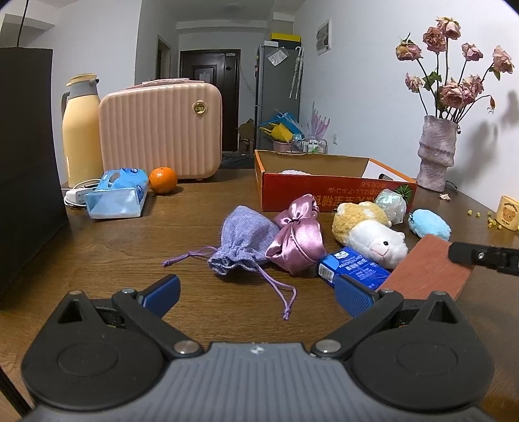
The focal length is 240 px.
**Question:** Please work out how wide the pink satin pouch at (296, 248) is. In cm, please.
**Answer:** 6.6cm

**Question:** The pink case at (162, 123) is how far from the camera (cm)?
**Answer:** 48.5cm

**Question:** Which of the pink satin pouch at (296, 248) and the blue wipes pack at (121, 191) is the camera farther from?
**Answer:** the blue wipes pack

